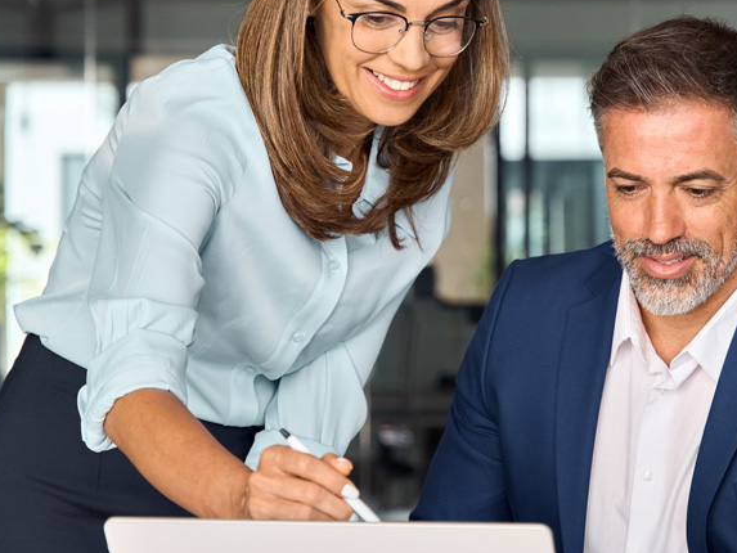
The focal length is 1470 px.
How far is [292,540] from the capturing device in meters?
1.01

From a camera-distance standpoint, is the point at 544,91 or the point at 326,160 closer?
the point at 326,160

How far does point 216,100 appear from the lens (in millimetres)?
1581

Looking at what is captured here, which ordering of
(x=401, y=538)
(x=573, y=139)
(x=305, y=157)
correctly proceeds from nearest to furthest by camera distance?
(x=401, y=538) → (x=305, y=157) → (x=573, y=139)

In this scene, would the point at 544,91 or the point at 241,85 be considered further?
the point at 544,91

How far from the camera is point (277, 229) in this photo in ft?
5.33

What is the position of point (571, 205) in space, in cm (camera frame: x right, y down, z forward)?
(65, -23, 471)

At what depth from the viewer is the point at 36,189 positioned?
4.79 metres

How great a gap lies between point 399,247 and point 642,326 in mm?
397

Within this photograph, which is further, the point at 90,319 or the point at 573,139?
the point at 573,139

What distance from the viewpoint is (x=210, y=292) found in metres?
1.65

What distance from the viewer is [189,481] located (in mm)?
1308

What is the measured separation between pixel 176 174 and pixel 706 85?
2.23 ft

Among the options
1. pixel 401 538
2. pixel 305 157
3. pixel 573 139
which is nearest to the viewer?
pixel 401 538

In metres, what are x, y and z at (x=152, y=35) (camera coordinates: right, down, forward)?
(-0.70, -0.78, 4.78)

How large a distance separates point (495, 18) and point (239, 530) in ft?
2.75

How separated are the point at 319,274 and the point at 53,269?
1.08ft

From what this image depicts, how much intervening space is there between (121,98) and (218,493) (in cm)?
360

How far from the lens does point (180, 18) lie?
15.7 ft

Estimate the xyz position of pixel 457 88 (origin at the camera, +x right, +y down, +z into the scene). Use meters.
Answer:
(0.10, -0.22, 1.71)

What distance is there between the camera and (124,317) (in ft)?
4.73

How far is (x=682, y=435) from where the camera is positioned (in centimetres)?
184

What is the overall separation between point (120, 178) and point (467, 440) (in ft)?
2.06
